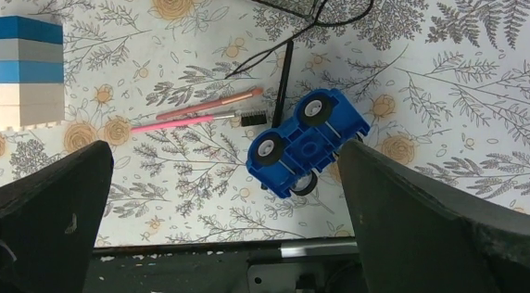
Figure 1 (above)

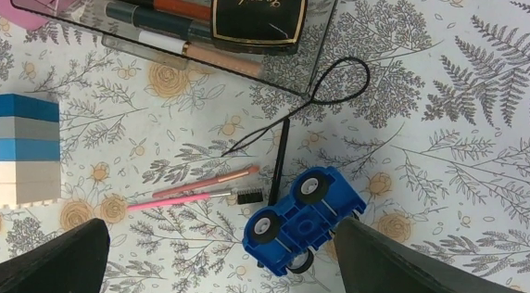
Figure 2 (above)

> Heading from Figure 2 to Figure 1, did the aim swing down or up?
Down
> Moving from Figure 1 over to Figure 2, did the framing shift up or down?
Up
